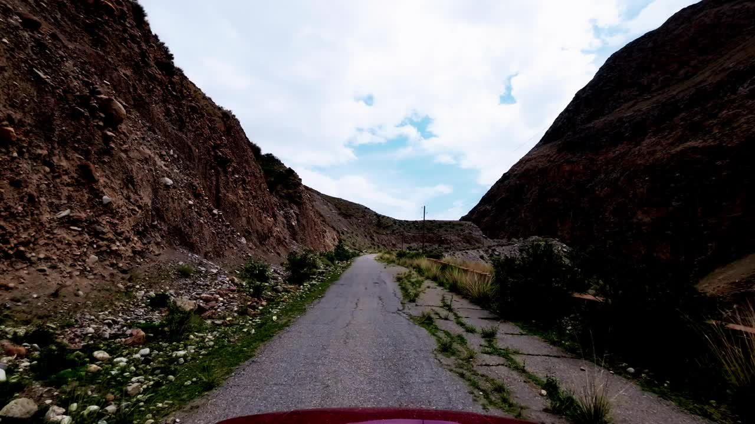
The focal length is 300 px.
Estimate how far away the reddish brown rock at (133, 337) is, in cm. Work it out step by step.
Opposite edges: (124, 340), (145, 340)
Physical span ≈ 31.8 cm
Span in the image = 145 - 124 = 21 px
Distance from the camera = focal length · physical span / span in the image = 300 · 31.8 / 21 = 454.3 cm
